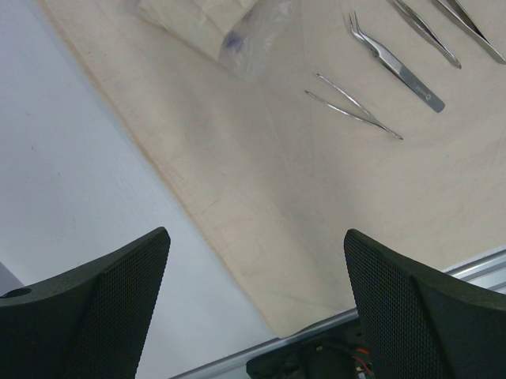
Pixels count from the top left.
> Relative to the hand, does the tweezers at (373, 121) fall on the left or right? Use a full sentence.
To bring the tool in line with the tweezers at (373, 121), nudge it right.
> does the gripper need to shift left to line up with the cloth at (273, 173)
no
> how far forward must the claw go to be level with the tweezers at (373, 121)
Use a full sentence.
The gripper's remaining advance to be level with the tweezers at (373, 121) is 14.7 centimeters.
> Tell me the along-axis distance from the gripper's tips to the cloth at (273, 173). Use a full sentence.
The gripper's remaining advance to be level with the cloth at (273, 173) is 12.2 centimeters.
